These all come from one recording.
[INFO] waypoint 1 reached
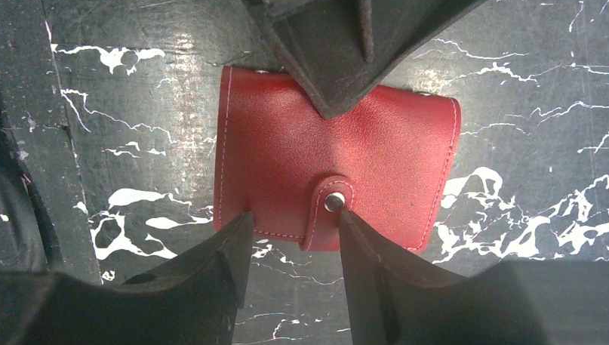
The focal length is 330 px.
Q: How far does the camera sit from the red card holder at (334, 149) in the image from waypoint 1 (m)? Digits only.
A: 0.139
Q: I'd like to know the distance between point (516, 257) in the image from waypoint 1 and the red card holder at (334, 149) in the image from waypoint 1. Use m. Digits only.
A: 0.144
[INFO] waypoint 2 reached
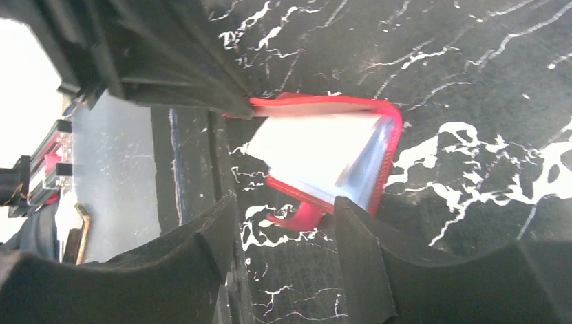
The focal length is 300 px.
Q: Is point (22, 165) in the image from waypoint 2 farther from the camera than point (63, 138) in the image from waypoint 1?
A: Yes.
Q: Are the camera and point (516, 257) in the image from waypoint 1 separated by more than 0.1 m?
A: Yes.
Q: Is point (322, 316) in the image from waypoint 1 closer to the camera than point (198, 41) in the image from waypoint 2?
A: No.
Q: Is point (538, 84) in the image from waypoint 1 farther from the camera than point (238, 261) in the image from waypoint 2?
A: No.
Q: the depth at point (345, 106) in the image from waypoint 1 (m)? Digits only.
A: 0.128
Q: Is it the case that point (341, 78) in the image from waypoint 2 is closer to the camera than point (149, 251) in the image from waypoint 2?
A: No.
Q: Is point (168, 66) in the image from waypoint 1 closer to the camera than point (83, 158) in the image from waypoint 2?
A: Yes.
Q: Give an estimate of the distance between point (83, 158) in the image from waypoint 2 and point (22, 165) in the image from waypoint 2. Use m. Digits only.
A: 0.392
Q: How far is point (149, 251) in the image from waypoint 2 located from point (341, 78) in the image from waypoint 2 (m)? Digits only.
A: 0.198
